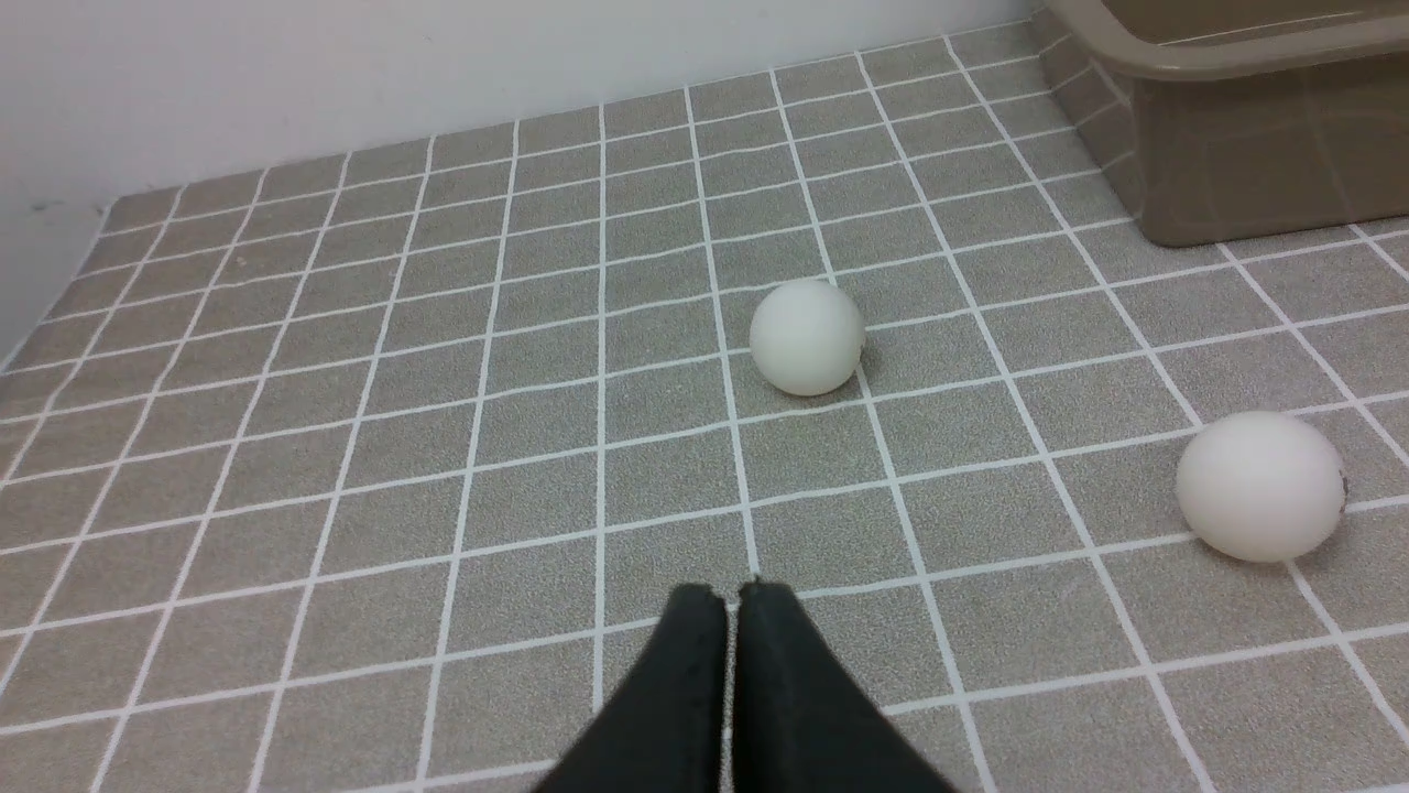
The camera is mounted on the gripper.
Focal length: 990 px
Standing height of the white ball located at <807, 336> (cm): 4
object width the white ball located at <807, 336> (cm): 4
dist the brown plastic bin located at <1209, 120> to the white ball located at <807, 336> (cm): 15
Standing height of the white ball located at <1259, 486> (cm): 4
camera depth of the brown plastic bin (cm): 33
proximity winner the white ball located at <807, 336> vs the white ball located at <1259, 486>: white ball located at <1259, 486>
